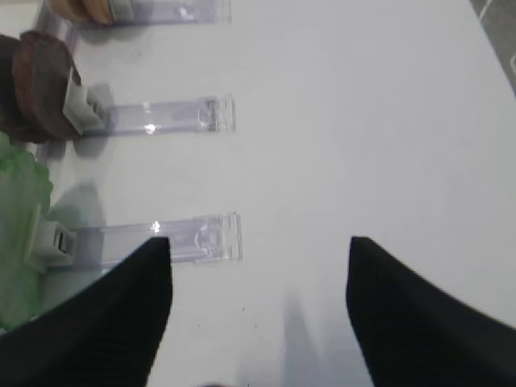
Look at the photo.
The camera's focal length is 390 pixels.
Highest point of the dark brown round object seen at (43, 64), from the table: 9.2 cm
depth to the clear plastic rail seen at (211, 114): 37.6 cm
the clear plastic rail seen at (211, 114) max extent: 12.1 cm
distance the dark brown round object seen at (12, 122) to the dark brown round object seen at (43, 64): 4.9 cm
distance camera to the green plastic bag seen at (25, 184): 26.6 cm
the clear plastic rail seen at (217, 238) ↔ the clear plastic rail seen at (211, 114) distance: 12.6 cm
